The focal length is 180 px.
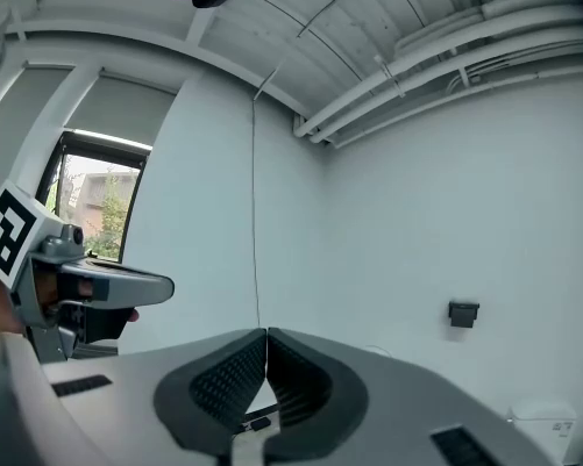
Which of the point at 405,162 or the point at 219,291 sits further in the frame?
the point at 405,162

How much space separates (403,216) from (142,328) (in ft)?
5.992

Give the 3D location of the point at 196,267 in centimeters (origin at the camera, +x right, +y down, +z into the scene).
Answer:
(-55.9, 20.3, 92.5)

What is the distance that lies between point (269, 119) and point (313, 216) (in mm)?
1015

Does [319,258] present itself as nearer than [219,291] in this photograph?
No

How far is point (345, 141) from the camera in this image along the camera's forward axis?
5.549ft

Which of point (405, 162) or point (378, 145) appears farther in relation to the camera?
point (378, 145)

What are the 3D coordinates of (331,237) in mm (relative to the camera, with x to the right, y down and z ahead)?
(390, 44, 1720)

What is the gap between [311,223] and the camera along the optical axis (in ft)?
5.364

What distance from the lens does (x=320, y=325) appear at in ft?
5.100

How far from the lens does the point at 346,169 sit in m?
1.725

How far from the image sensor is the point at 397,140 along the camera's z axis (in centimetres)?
133.3

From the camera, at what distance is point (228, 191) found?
44.67 inches

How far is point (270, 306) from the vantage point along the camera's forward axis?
4.013 feet

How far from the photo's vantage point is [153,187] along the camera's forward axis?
0.816 m

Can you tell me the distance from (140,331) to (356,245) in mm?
1649

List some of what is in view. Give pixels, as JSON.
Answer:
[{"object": "window", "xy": [92, 207]}]

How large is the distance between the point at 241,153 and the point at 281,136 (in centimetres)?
51.9
